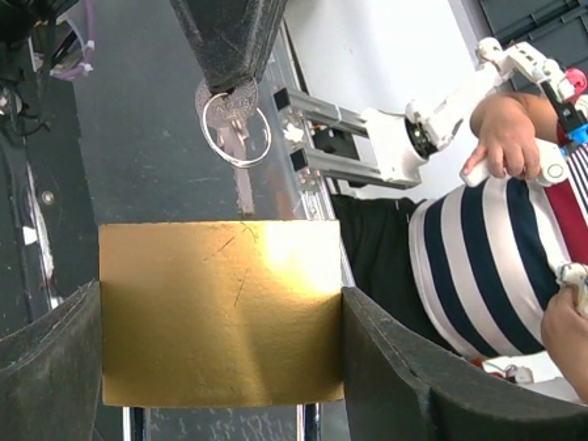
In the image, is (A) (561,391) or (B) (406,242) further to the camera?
(B) (406,242)

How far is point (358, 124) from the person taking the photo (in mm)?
1049

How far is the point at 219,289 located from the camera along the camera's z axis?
132 mm

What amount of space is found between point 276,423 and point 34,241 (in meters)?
0.347

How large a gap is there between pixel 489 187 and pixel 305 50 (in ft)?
6.832

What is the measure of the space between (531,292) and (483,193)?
0.623 ft

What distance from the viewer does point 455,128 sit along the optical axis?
3.413ft

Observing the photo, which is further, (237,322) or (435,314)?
(435,314)

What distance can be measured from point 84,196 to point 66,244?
5.7 centimetres

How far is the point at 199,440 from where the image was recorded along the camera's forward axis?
50.6 cm

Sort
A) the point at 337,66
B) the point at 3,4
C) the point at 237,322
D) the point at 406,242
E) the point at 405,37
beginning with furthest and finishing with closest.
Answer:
the point at 337,66
the point at 405,37
the point at 406,242
the point at 3,4
the point at 237,322

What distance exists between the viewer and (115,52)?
0.601m

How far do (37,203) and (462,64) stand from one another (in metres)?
2.218

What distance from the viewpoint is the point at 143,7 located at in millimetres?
670

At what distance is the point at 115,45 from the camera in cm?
60.5

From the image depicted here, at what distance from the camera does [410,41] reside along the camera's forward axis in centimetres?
247.0

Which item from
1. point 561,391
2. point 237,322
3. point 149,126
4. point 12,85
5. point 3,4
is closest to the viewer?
point 237,322

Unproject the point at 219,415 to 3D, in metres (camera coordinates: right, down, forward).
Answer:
(-0.080, 0.209, 0.537)

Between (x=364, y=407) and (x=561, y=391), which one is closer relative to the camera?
(x=364, y=407)

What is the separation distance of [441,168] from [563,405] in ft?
7.474

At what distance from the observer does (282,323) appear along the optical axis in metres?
0.134

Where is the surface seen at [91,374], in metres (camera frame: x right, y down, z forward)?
(-0.048, 0.036, 0.115)

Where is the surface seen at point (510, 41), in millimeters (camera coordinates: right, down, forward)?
(874, -728, 2177)
